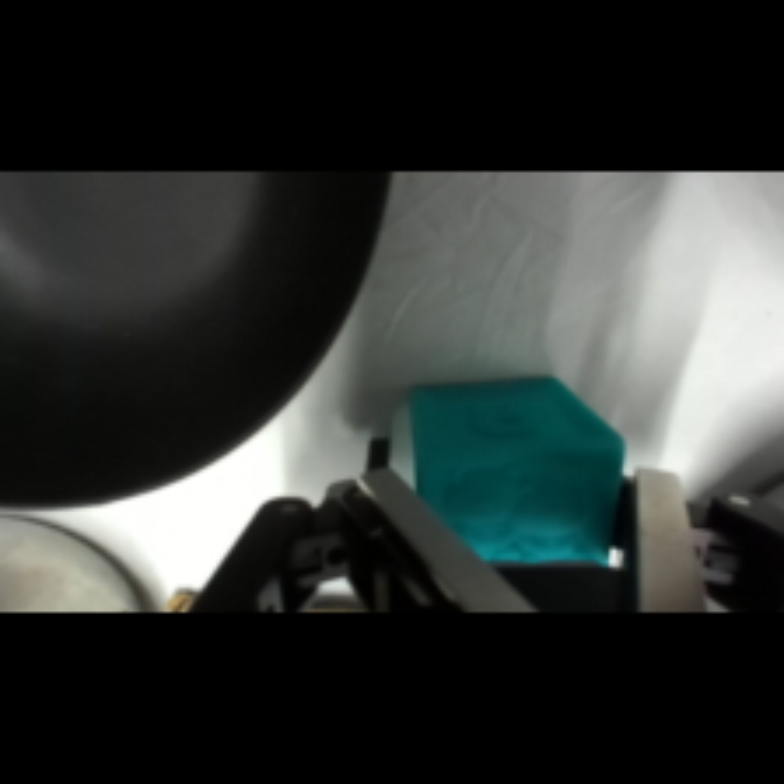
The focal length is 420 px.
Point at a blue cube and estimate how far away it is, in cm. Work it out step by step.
Location: (512, 470)
Edge pixels: (414, 470), (621, 470)
Apparent size = 621 − 414 = 207 px
Actual size ≈ 5.3 cm
Depth = focal length × actual size / apparent size = 420 × 5.3 / 207 = 10.8 cm
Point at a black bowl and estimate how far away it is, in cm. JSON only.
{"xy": [159, 316], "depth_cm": 14.2}
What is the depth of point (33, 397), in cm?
12.5
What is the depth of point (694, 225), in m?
0.139
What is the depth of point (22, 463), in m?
0.108
